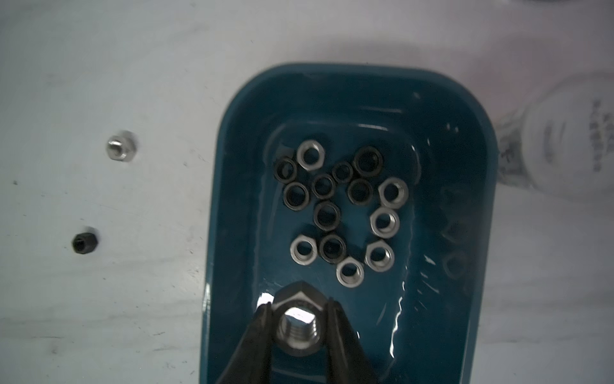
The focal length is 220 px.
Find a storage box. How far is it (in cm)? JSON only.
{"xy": [232, 133], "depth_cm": 14.3}
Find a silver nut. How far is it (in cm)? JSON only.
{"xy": [297, 329], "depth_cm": 9.6}
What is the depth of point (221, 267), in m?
0.151
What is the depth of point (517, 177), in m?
0.135
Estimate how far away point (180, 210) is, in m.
0.206
